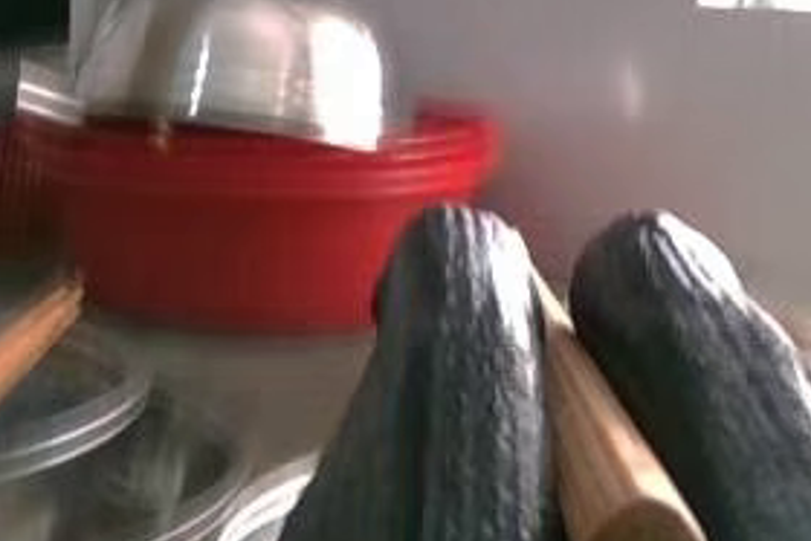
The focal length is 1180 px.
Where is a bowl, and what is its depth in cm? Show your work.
Position in the image: (262, 62)
Edge pixels: (89, 45), (389, 79)
Apparent size = √((389 − 89)² + (79 − 45)²) = 302 px
Physical size ≈ 16.8 cm
Depth = focal length × physical size ÷ apparent size = 1180 × 16.8 ÷ 302 = 65.6 cm
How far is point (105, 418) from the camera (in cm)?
32.7
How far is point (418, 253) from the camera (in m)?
0.087
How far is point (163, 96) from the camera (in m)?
0.617
